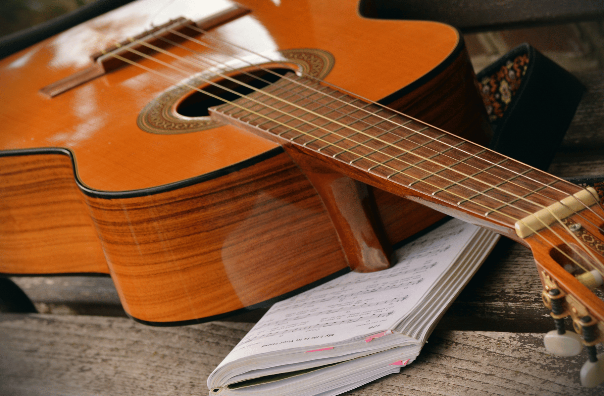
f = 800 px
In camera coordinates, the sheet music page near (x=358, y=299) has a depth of 54.6 centimetres.
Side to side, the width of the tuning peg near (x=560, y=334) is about 1.8 centimetres.
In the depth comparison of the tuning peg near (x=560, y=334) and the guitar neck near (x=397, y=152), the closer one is the tuning peg.
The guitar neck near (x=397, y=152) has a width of 4.7 centimetres.
